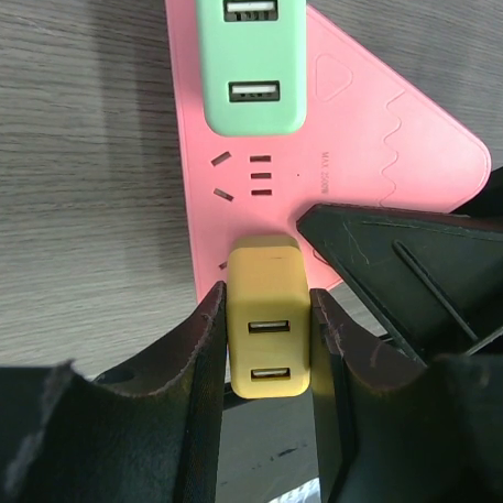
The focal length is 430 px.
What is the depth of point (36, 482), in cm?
2.9
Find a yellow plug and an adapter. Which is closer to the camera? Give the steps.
Yellow plug: at (268, 307), depth ≈ 12.7 cm
Adapter: at (251, 15), depth ≈ 9.8 cm
Comparison: 9.8 < 12.7
Answer: adapter
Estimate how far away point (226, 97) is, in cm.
10.4
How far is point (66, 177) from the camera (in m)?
0.17
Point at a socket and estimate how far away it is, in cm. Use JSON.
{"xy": [375, 144], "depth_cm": 15.5}
